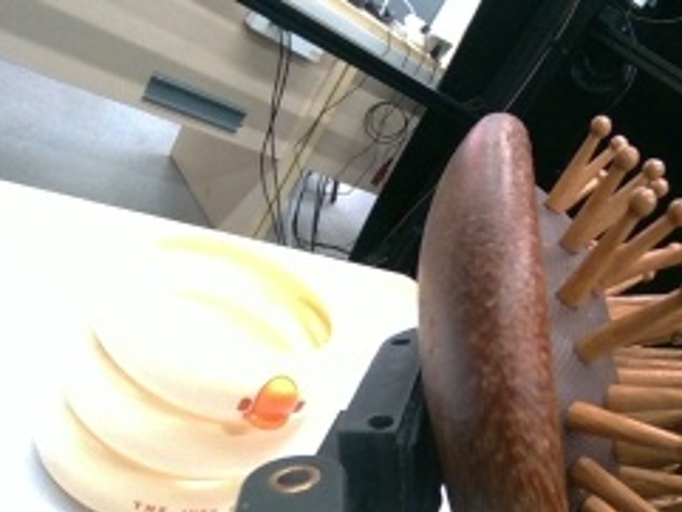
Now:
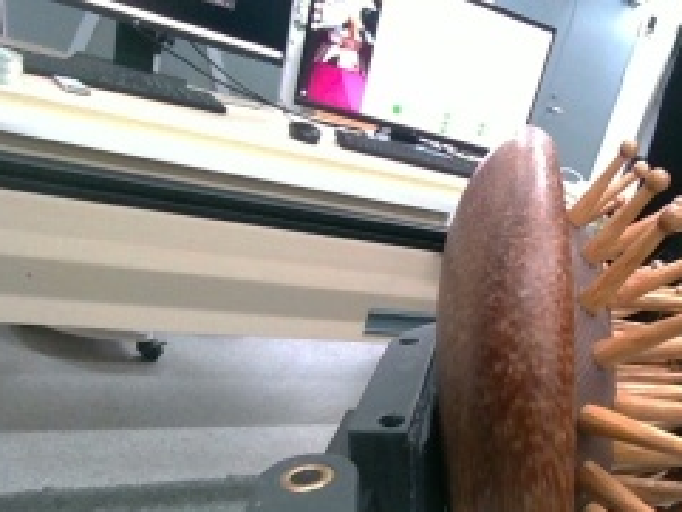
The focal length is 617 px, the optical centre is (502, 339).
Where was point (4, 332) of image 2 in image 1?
out of view
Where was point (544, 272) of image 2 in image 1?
moved
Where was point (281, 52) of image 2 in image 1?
out of view
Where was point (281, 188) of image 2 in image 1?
out of view
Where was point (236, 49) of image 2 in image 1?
out of view
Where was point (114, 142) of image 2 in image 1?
out of view
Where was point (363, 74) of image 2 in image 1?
out of view
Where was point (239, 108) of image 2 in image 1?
out of view
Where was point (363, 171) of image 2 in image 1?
out of view
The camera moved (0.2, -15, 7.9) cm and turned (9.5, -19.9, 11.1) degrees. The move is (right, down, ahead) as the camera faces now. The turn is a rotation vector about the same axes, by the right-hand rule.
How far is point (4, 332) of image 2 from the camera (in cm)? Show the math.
In image 1: out of view, so can't triangulate
Estimated depth ≈ 164.2 cm
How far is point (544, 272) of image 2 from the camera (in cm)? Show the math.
In image 1: it moved, so can't triangulate
Estimated depth ≈ 7.4 cm
